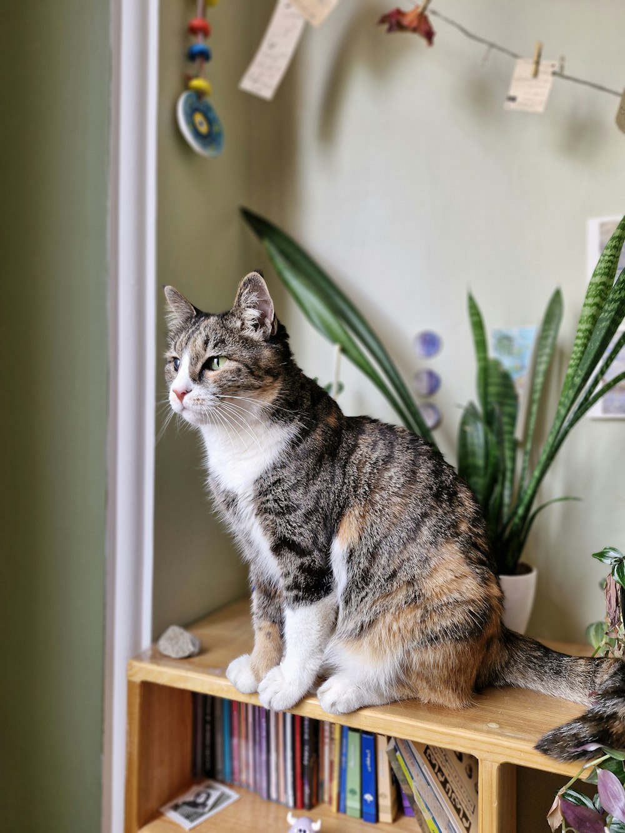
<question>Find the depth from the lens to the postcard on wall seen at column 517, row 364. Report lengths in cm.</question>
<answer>96.1</answer>
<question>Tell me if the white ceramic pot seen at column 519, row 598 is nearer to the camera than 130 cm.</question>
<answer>Yes.</answer>
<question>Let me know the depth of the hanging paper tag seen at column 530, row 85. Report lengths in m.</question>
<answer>0.896</answer>
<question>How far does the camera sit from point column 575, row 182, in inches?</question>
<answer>36.7</answer>
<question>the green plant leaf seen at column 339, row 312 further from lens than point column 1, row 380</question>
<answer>Yes.</answer>
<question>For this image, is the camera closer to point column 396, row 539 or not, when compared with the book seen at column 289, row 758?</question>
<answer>Yes.</answer>
